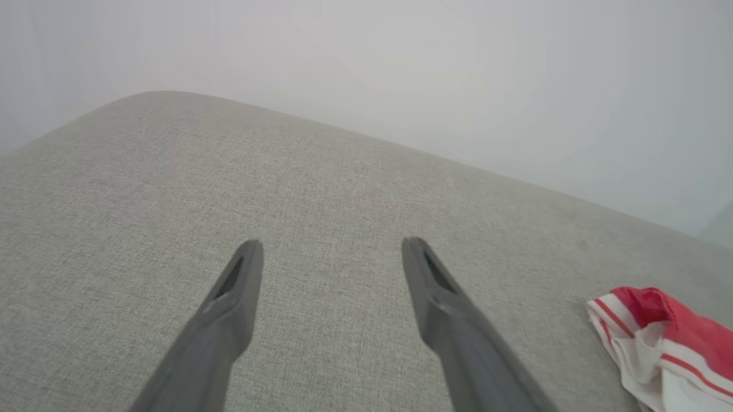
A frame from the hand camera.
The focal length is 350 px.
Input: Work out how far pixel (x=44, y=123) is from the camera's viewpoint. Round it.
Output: I'd say 67 centimeters.
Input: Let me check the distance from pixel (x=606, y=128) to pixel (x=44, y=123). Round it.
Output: 110 centimeters or so.
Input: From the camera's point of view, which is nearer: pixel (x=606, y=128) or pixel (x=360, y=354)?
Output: Pixel (x=360, y=354) is nearer the lens.
